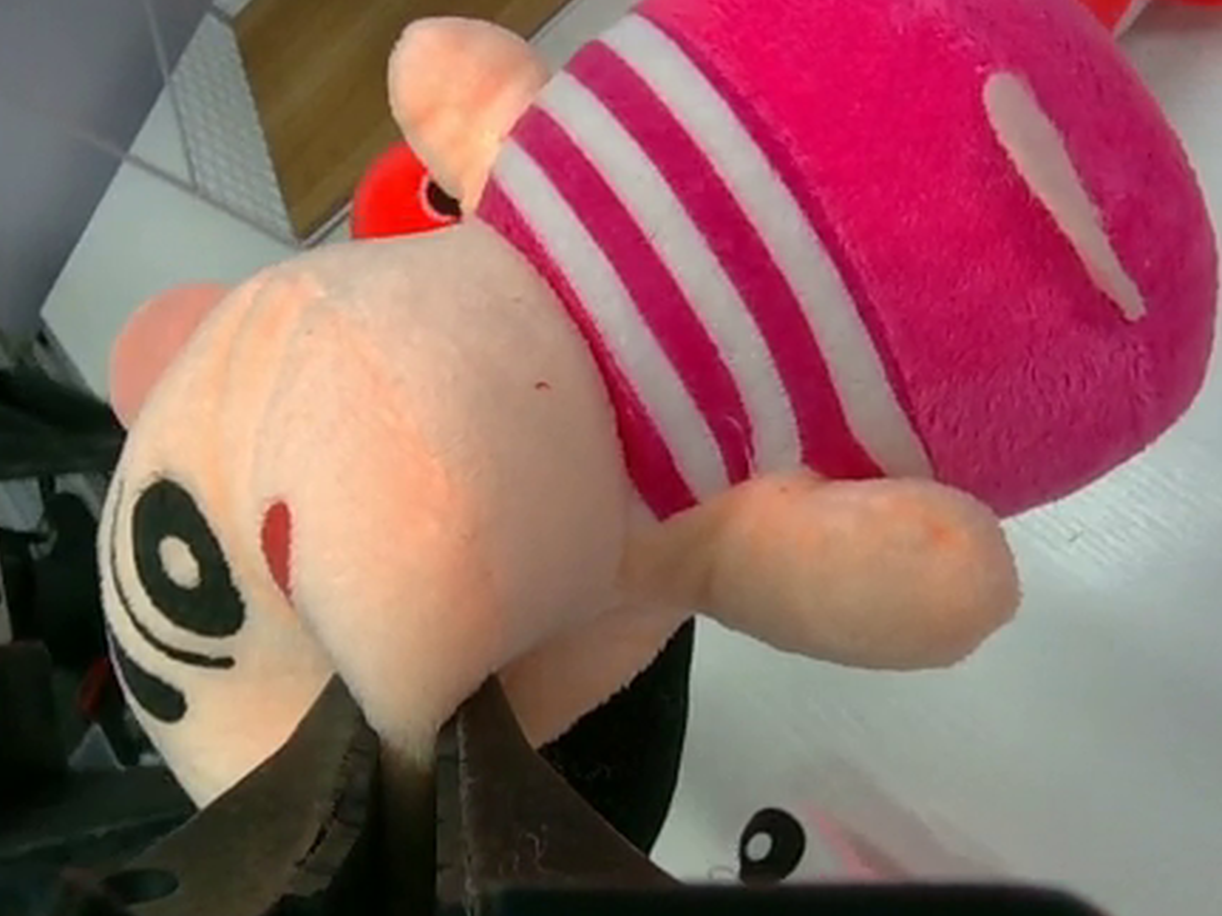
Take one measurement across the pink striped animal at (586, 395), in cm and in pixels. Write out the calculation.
Real size: about 13.7 cm
Opposite edges: (117, 645), (1149, 96)
Size in the image = sqrt((1149 - 117)^2 + (645 - 96)^2) = 1169 px
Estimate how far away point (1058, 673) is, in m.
0.366
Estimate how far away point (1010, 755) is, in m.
0.370
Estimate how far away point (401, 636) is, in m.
0.112
